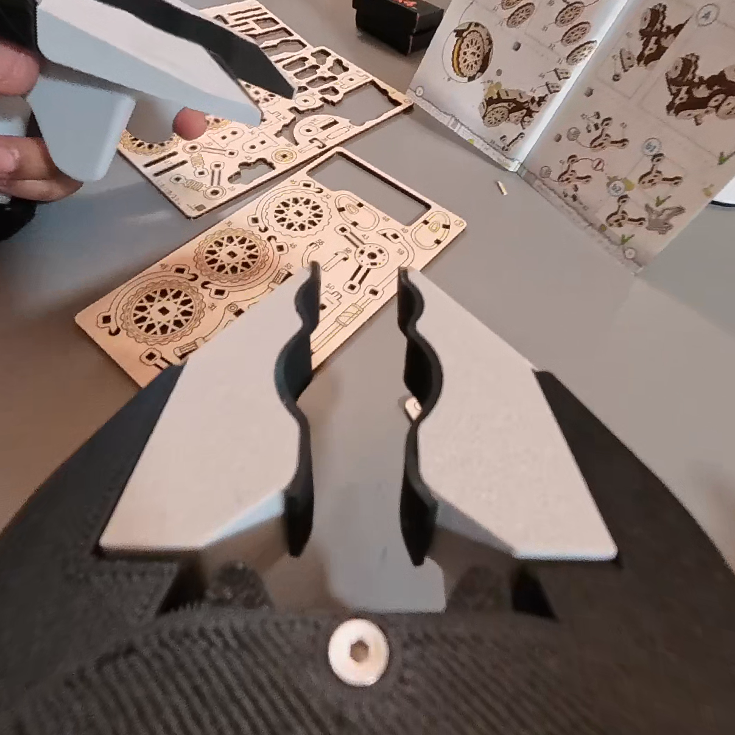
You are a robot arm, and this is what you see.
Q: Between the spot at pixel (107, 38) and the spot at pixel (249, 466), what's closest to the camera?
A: the spot at pixel (249, 466)
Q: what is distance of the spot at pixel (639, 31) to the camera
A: 0.208m
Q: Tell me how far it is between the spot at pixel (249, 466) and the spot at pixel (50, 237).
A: 0.213m
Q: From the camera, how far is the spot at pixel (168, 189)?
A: 0.243m
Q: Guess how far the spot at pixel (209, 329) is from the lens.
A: 0.203m
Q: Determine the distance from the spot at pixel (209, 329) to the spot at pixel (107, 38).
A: 0.107m
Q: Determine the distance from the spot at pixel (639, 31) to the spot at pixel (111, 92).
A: 0.225m
